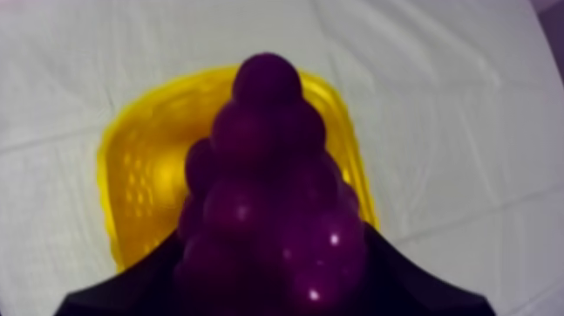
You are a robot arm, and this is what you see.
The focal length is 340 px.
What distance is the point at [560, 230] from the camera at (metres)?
0.390
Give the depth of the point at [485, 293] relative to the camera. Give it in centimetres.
34.7
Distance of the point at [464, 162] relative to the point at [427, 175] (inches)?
2.3
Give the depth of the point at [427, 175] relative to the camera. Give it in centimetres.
35.0
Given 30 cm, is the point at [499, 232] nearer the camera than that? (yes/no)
no
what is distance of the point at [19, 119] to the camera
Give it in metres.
0.276
